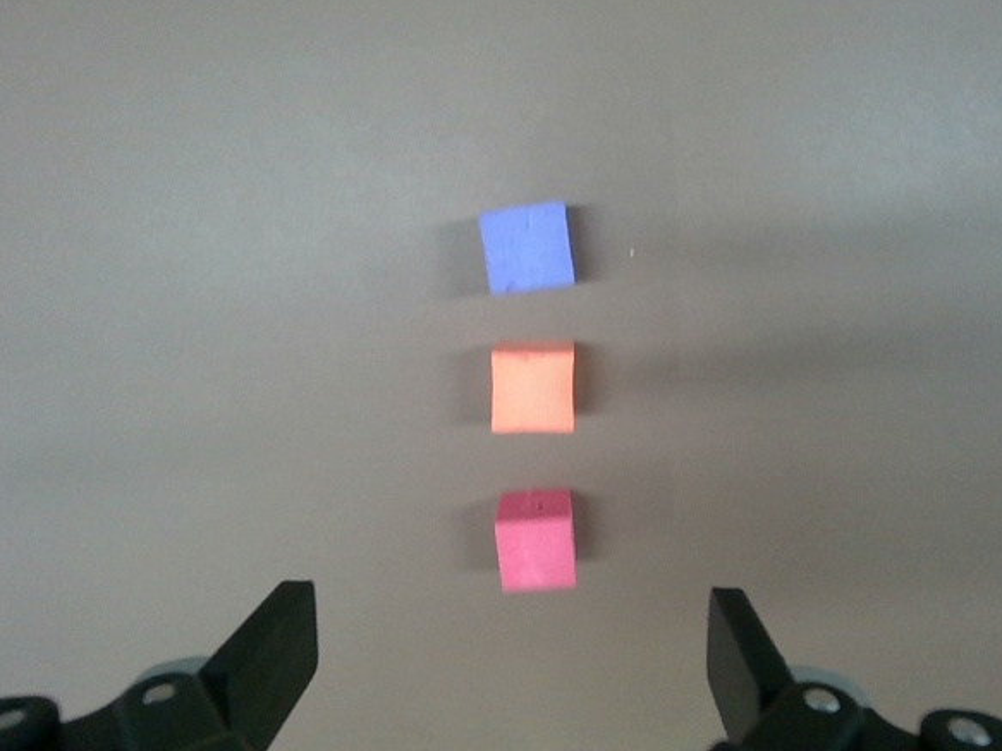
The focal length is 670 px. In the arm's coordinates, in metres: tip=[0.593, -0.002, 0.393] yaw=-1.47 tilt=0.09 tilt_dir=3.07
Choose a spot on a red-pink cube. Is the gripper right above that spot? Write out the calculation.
Red-pink cube: pixel (535, 542)
Spot straight below the gripper: (548, 375)
Gap right in the picture ≈ -0.012 m
Gap up in the picture ≈ -0.132 m
Picture right, in the arm's axes = (cos(yaw), sin(yaw)) = (cos(-1.47), sin(-1.47)) = (0.101, -0.995)
Picture up, in the arm's axes = (-sin(yaw), cos(yaw)) = (0.995, 0.101)
Move = gap right * picture right + gap up * picture up = -0.012 * (0.101, -0.995) + (-0.132) * (0.995, 0.101) = (-0.133, -0.001) m
Goal = tip + move = (0.593, -0.002) + (-0.133, -0.001) = (0.460, -0.003) m
Distance to move = sqrt((-0.133)^2 + (-0.001)^2) = 0.133 m
Lined up (within 0.02 m)? 0.133 >= 0.02, so no
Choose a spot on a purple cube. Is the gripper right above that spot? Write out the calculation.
Purple cube: pixel (525, 246)
Spot straight below the gripper: (548, 375)
Gap right in the picture ≈ -0.015 m
Gap up in the picture ≈ 0.095 m
Picture right, in the arm's axes = (cos(yaw), sin(yaw)) = (cos(-1.47), sin(-1.47)) = (0.101, -0.995)
Picture up, in the arm's axes = (-sin(yaw), cos(yaw)) = (0.995, 0.101)
Move = gap right * picture right + gap up * picture up = -0.015 * (0.101, -0.995) + 0.095 * (0.995, 0.101) = (0.093, 0.025) m
Goal = tip + move = (0.593, -0.002) + (0.093, 0.025) = (0.686, 0.023) m
Distance to move = sqrt(0.093^2 + 0.025^2) = 0.096 m
Lined up (within 0.02 m)? 0.096 >= 0.02, so no
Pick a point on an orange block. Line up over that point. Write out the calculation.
Orange block: pixel (531, 389)
Spot straight below the gripper: (548, 375)
Gap right in the picture ≈ -0.012 m
Gap up in the picture ≈ -0.010 m
Picture right, in the arm's axes = (cos(yaw), sin(yaw)) = (cos(-1.47), sin(-1.47)) = (0.101, -0.995)
Picture up, in the arm's axes = (-sin(yaw), cos(yaw)) = (0.995, 0.101)
Move = gap right * picture right + gap up * picture up = -0.012 * (0.101, -0.995) + (-0.010) * (0.995, 0.101) = (-0.011, 0.011) m
Goal = tip + move = (0.593, -0.002) + (-0.011, 0.011) = (0.582, 0.009) m
Distance to move = sqrt((-0.011)^2 + 0.011^2) = 0.016 m
Already lined up (within 0.02 m)? 0.016 < 0.02, so yes
